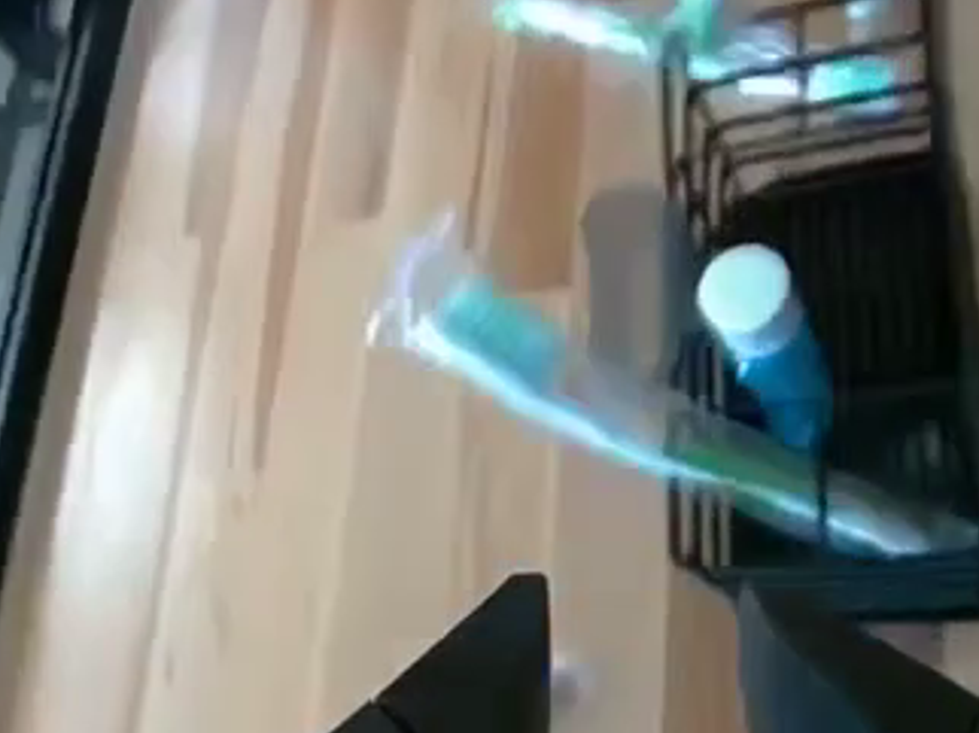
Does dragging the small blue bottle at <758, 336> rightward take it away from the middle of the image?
yes
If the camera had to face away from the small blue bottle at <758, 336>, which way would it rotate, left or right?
left
